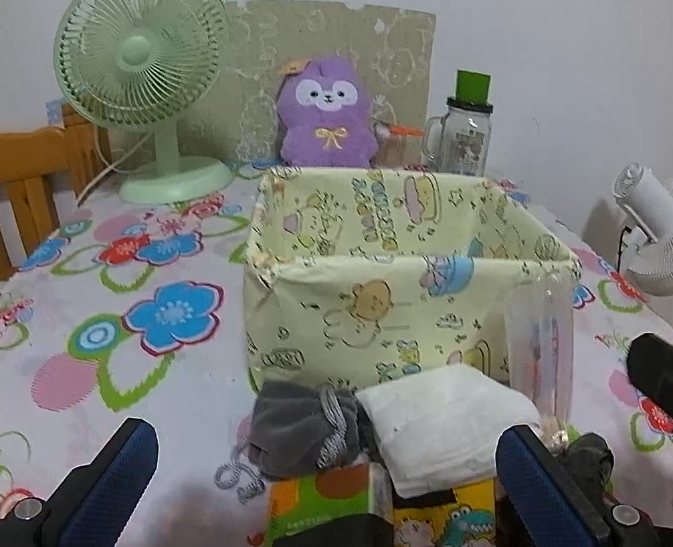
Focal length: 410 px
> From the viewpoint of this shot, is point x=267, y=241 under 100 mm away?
Nope
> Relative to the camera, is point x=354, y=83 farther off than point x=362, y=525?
Yep
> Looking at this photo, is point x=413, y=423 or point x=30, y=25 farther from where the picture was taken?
Point x=30, y=25, by depth.
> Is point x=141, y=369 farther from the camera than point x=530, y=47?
Nope
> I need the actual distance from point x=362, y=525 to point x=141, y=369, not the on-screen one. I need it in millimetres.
Around 193 mm.
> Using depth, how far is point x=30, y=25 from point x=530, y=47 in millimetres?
Roughly 906 mm in a straight line.
